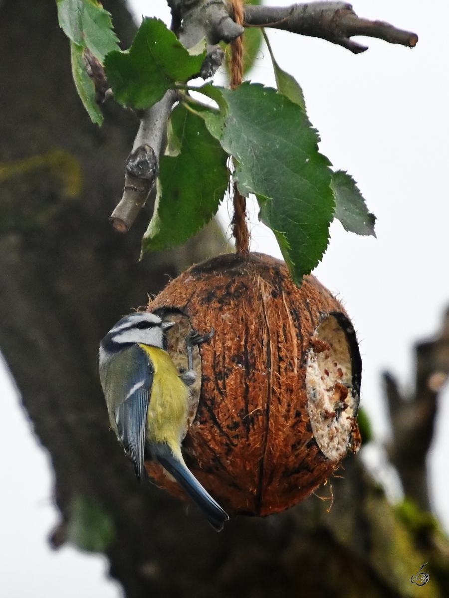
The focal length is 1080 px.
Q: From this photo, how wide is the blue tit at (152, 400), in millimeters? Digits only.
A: 44
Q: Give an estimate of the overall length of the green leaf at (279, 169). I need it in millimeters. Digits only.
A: 75
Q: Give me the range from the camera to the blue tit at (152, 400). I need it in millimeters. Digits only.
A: 514
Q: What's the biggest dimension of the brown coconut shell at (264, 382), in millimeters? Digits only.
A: 112
